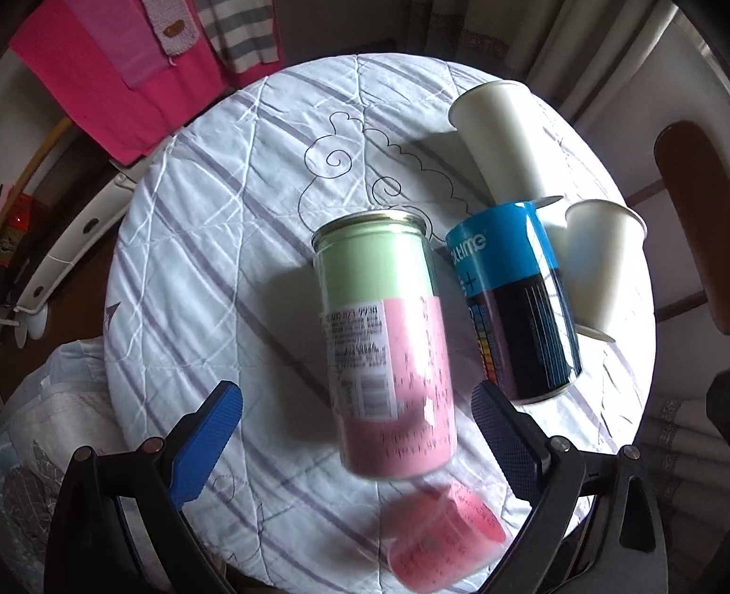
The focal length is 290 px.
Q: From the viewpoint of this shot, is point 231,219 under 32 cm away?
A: yep
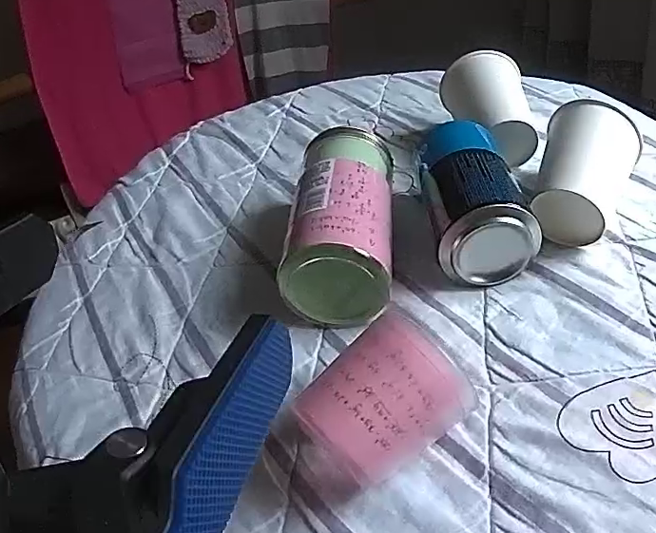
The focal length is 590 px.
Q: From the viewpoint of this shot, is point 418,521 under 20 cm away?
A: nope
